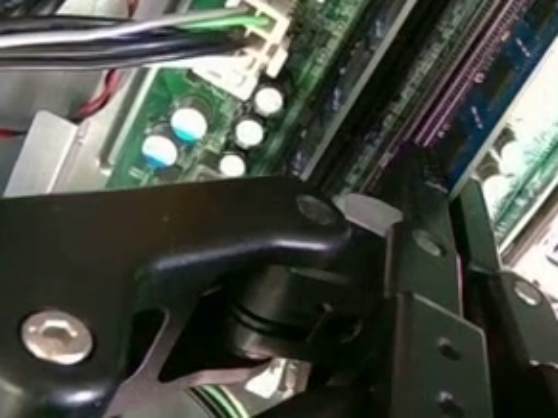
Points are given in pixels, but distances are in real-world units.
Question: Say how far the spot at pixel <89, 238> is from the spot at pixel <12, 300>. Reply in plain English.
Answer: It's about 1.5 centimetres.

Question: Tell me the distance from the camera to the spot at pixel <436, 259>. Reply in plain English.
Answer: It's roughly 12.3 centimetres from the lens.

Question: Please tell me the depth of the spot at pixel <89, 238> as seen from the camera. Reply in plain English.
Answer: It's 9.1 centimetres away.

Question: Using depth, how far is the spot at pixel <436, 259> from the spot at pixel <372, 252>? Reply in plain English.
Answer: My estimate is 1.0 centimetres.

Question: Estimate, in the real 3D scene, the distance from the spot at pixel <399, 357> to the spot at pixel <177, 29>. Reply in plain English.
Answer: The distance is about 7.1 centimetres.

